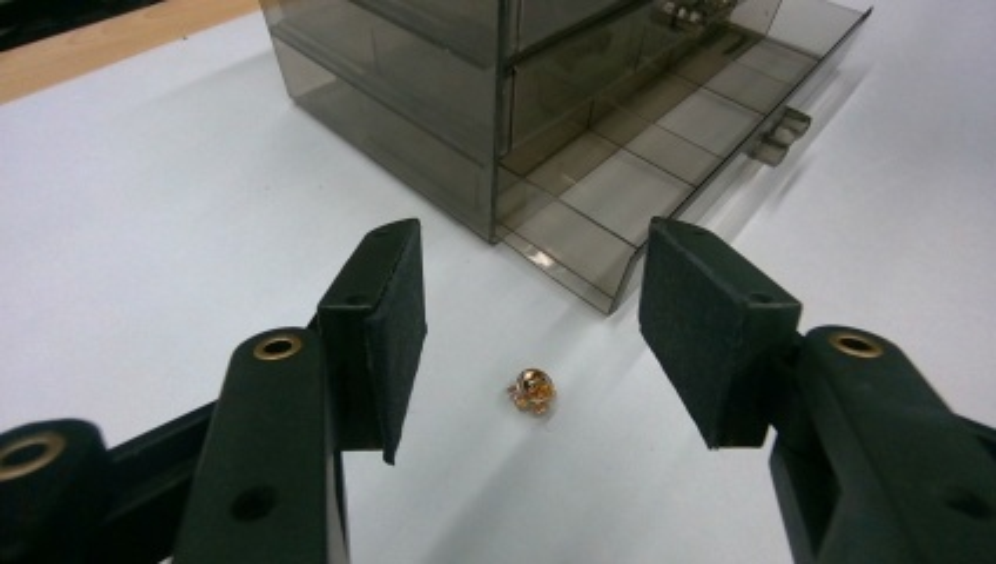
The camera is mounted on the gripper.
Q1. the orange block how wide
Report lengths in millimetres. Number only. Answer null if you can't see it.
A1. null

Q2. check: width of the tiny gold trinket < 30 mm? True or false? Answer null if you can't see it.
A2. true

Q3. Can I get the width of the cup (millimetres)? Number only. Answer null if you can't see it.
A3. null

